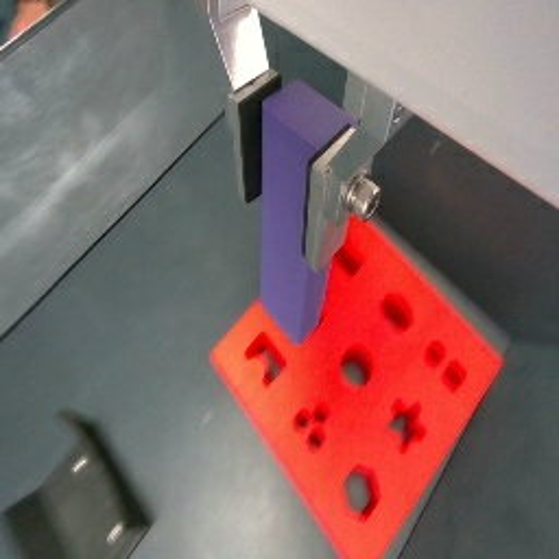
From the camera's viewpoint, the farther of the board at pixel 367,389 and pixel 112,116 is pixel 112,116.
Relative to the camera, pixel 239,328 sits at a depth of 40 centimeters.
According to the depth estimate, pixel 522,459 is 34 centimeters from the camera.
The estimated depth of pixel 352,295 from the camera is 40 centimeters.
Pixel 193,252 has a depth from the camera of 49 centimeters.
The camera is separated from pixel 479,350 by 37 centimeters.
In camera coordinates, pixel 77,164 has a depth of 48 centimeters.
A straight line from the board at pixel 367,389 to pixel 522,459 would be 16 centimeters long.
